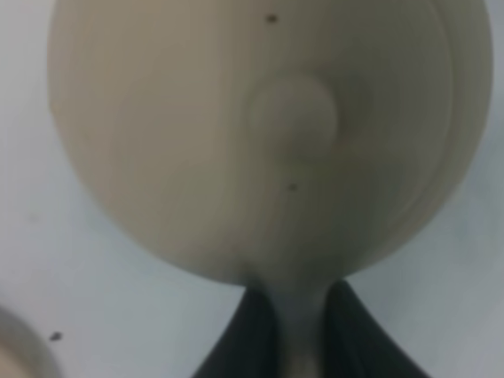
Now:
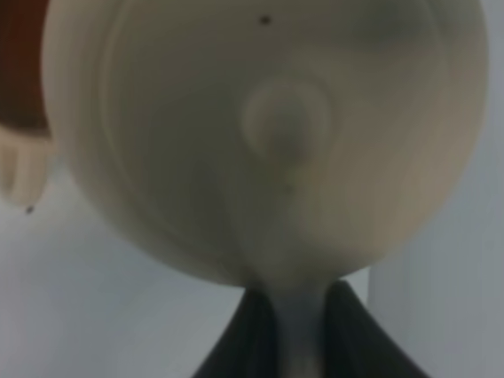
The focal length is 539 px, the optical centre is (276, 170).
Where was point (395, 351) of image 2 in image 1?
on the gripper
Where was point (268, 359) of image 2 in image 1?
on the gripper
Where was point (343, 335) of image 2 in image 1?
on the gripper
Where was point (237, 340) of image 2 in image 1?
on the gripper
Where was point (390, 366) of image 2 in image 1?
on the gripper
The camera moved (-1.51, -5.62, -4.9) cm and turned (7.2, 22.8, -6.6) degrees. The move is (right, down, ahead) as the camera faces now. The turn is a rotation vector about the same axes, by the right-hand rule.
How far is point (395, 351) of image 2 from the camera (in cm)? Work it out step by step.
In image 1: it moves with the camera, so can't triangulate
Estimated depth ~ 8.7 cm
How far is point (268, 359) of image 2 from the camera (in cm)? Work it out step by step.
In image 1: it moves with the camera, so can't triangulate
Estimated depth ~ 9.3 cm
